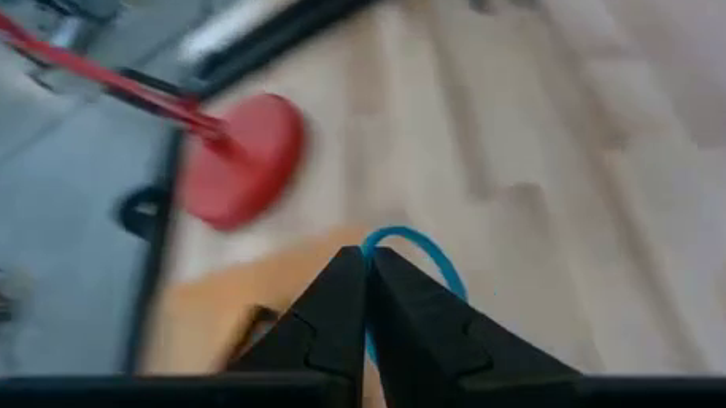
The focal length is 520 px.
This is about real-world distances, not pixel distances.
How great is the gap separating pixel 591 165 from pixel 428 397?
291 millimetres

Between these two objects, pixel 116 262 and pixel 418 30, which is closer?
pixel 418 30

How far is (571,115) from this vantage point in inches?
13.71

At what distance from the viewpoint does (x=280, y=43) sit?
0.57m

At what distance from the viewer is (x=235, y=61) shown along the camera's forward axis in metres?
0.60

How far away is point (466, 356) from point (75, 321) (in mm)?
2470

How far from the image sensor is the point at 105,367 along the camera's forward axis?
6.193 ft

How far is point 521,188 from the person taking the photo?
0.34 metres

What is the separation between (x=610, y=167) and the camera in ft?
1.04

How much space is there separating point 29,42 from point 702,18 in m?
0.54

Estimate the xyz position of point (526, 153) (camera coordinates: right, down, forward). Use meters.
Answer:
(0.108, -0.034, 0.353)

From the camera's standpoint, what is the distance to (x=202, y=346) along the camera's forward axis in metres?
0.42

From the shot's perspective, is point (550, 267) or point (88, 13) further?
point (88, 13)

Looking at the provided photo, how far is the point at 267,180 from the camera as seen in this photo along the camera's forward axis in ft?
1.48

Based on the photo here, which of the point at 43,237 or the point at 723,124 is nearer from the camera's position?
the point at 723,124

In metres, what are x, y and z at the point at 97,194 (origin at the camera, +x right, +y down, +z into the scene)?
(-1.384, -0.048, 2.571)

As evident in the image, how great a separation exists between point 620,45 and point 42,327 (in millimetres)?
2604
